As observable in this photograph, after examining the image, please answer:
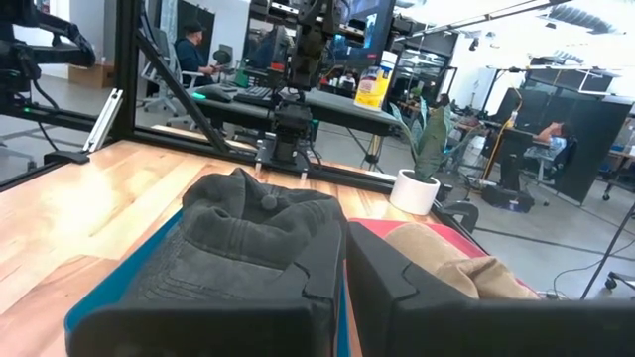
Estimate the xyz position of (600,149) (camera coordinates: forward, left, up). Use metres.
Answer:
(4.131, -3.724, 0.413)

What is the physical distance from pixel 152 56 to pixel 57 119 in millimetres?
266

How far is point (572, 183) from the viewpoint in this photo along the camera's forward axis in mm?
4351

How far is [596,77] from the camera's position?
4231mm

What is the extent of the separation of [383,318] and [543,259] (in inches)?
135.85

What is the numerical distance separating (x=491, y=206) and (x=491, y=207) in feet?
0.15

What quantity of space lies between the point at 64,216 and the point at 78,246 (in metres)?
0.07

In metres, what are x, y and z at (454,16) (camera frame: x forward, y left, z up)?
(4.574, -2.021, 2.364)

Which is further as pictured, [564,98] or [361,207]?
[564,98]

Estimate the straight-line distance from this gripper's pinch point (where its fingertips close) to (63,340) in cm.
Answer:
27.1

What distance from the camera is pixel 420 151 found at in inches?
26.64

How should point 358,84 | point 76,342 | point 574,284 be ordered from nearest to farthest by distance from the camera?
point 76,342
point 358,84
point 574,284

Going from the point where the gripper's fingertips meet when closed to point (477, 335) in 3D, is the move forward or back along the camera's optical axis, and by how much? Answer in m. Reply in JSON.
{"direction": "back", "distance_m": 0.074}

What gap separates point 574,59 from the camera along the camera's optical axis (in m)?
4.34

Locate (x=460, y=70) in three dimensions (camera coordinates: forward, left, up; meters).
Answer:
(4.755, -2.184, 1.639)

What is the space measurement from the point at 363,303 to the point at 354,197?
63.7cm

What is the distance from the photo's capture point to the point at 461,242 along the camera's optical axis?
498mm

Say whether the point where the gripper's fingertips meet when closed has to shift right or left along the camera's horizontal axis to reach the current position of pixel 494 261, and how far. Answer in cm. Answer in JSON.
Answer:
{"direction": "right", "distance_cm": 18.5}

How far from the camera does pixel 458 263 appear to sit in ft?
1.11

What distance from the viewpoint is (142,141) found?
0.71 meters

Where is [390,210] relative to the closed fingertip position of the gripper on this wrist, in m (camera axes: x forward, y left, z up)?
(0.585, -0.154, -0.046)

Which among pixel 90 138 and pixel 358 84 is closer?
pixel 90 138

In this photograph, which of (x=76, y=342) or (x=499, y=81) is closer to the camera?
(x=76, y=342)

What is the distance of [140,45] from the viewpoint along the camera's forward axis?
0.65 meters

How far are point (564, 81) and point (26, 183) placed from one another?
5.67 m

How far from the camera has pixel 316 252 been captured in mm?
79

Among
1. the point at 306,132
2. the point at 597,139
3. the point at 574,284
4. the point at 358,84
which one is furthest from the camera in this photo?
the point at 597,139
